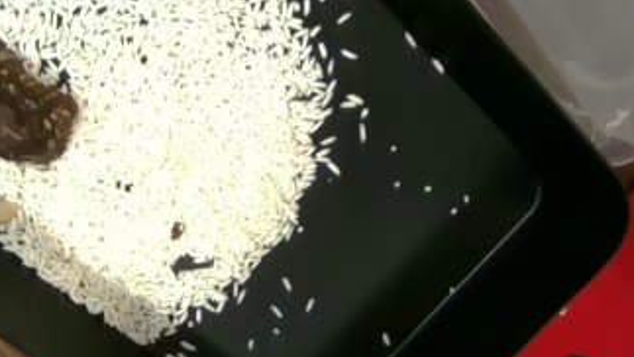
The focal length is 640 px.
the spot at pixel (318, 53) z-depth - 24 centimeters
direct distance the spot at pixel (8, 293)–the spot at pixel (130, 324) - 5 centimeters
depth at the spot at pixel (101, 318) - 25 centimeters
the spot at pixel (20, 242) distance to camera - 23 centimeters
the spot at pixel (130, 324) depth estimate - 25 centimeters
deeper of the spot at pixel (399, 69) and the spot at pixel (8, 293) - The spot at pixel (399, 69)
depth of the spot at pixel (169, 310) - 26 centimeters
